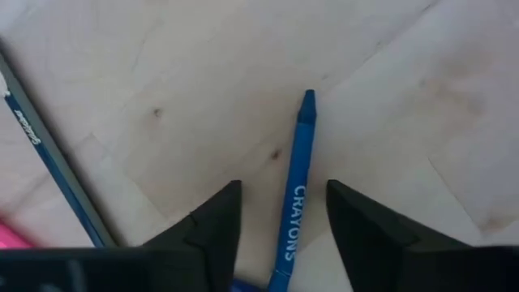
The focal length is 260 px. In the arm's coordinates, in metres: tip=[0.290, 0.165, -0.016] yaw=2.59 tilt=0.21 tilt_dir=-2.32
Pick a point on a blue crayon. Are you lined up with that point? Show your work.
Blue crayon: pixel (302, 154)
Where the gripper would land: (285, 194)
Gap right in the image: about 0.005 m
Gap up in the image: about 0.018 m
Image right, in the arm's axes = (cos(yaw), sin(yaw)) = (cos(2.59), sin(2.59)) = (-0.852, 0.524)
Image up, in the arm's axes = (-sin(yaw), cos(yaw)) = (-0.524, -0.852)
Move = gap right * image right + gap up * image up = 0.005 * (-0.852, 0.524) + 0.018 * (-0.524, -0.852) = (-0.014, -0.013) m
Goal = tip + move = (0.290, 0.165) + (-0.014, -0.013) = (0.276, 0.152) m
Length of the move = sqrt((-0.014)^2 + (-0.013)^2) = 0.019 m
Lined up (within 0.02 m)? 0.019 < 0.02, so yes
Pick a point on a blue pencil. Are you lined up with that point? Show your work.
Blue pencil: pixel (49, 163)
Where the gripper would land: (285, 194)
Gap right in the image: about -0.089 m
Gap up in the image: about 0.015 m
Image right, in the arm's axes = (cos(yaw), sin(yaw)) = (cos(2.59), sin(2.59)) = (-0.852, 0.524)
Image up, in the arm's axes = (-sin(yaw), cos(yaw)) = (-0.524, -0.852)
Move = gap right * image right + gap up * image up = -0.089 * (-0.852, 0.524) + 0.015 * (-0.524, -0.852) = (0.068, -0.059) m
Goal = tip + move = (0.290, 0.165) + (0.068, -0.059) = (0.358, 0.106) m
Length of the move = sqrt(0.068^2 + (-0.059)^2) = 0.090 m
Lined up (within 0.02 m)? 0.090 >= 0.02, so no
